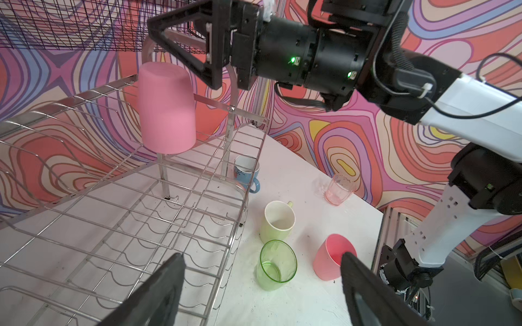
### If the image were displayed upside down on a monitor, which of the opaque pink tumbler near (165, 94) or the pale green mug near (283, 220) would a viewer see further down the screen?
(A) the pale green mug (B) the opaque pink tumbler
B

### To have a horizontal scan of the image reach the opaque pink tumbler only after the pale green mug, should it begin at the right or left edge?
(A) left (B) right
B

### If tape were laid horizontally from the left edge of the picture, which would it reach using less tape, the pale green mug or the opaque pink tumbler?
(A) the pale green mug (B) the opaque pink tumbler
B

